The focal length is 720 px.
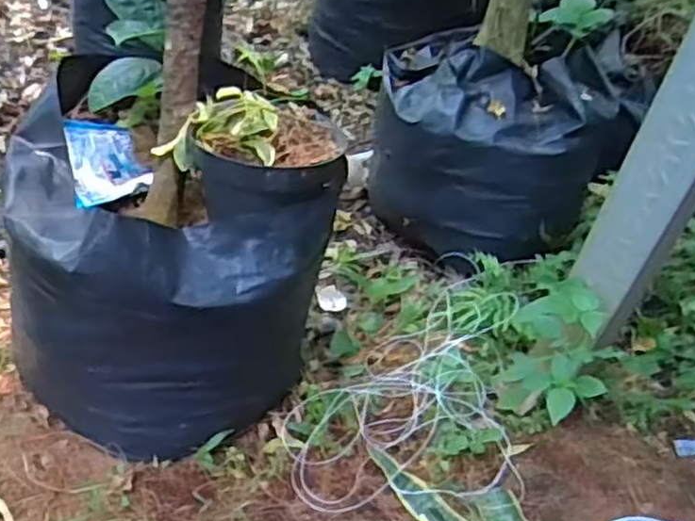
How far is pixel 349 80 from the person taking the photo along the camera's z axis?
1.44 m

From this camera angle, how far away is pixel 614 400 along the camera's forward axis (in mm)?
946

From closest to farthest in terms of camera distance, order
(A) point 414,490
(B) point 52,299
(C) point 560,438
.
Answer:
(B) point 52,299
(A) point 414,490
(C) point 560,438

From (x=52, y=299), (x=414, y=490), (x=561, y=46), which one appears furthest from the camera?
(x=561, y=46)

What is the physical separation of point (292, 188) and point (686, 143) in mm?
356

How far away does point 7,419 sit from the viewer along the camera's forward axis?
2.501 feet

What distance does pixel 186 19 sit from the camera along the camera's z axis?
2.031 feet

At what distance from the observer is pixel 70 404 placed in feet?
2.41

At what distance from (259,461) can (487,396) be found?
308mm

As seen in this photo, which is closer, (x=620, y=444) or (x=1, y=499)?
(x=1, y=499)

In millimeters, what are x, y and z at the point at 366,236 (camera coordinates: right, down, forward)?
(26, -34, 1145)

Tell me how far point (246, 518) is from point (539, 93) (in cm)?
70.2

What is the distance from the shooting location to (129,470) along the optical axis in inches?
29.44

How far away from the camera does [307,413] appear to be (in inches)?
33.02

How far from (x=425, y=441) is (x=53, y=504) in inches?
16.83

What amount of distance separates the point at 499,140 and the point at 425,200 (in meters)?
0.14

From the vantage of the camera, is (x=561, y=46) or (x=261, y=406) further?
(x=561, y=46)

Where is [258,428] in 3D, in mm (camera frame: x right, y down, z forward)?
(-106, 199, 826)

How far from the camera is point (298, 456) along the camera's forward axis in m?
0.79

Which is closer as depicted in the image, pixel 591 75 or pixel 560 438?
pixel 560 438

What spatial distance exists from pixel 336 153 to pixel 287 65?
0.88 metres

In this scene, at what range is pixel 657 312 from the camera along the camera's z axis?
112.7 centimetres

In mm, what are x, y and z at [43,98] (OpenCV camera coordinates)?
(-310, -164, 722)
